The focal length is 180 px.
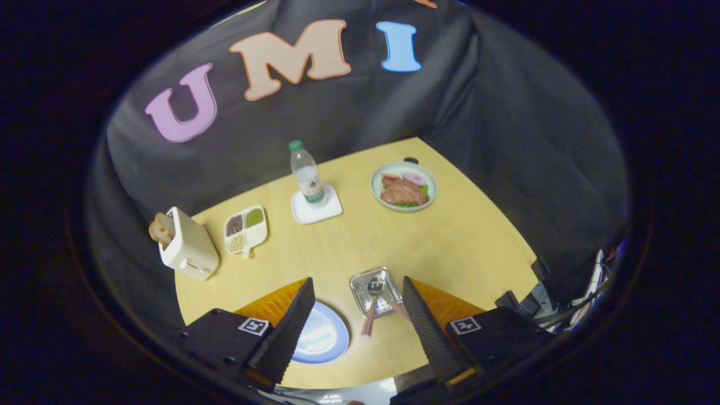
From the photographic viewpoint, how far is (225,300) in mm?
330

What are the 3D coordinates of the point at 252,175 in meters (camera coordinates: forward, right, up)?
(0.628, -0.444, 0.157)

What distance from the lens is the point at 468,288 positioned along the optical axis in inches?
13.50

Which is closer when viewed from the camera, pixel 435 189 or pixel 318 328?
pixel 318 328

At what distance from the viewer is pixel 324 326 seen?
307 millimetres

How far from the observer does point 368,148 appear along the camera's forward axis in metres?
0.749

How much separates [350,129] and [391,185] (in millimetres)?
321

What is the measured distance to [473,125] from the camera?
0.681 m

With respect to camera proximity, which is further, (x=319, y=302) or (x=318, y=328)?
(x=319, y=302)

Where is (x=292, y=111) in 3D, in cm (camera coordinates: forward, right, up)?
(50.8, -24.1, 38.4)

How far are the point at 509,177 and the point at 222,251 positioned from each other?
114.0 cm

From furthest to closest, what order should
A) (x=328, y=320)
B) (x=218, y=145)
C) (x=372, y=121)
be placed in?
(x=372, y=121) → (x=218, y=145) → (x=328, y=320)

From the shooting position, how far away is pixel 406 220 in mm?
487

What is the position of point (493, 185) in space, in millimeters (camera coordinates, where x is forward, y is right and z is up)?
(728, 629, 138)

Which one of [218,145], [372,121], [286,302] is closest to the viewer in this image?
[286,302]

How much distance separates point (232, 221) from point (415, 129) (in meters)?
0.847

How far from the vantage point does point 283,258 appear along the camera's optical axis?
42.8cm

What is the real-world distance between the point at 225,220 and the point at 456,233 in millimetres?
731

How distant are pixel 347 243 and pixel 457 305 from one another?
1.248 ft

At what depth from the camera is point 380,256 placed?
425 millimetres

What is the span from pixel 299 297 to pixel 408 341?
334 mm

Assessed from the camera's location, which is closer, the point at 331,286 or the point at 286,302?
the point at 286,302

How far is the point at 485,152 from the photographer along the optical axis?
2.275 feet
